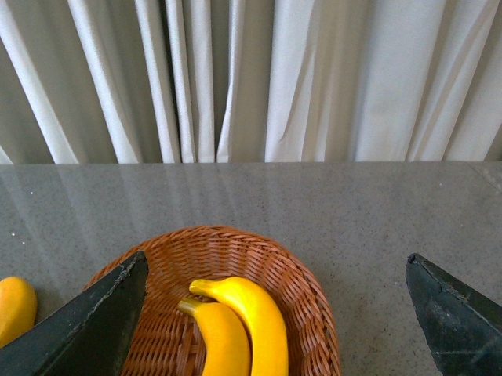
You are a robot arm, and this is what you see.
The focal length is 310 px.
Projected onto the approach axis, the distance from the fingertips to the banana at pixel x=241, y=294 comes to 0.145 meters.
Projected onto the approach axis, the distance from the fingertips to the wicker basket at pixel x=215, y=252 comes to 0.209 meters.
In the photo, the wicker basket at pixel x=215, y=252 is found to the left of the gripper.
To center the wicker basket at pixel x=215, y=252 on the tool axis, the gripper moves 0.051 meters to the left and 0.179 meters down.
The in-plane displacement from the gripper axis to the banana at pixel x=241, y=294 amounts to 0.019 meters to the left and 0.178 meters down.
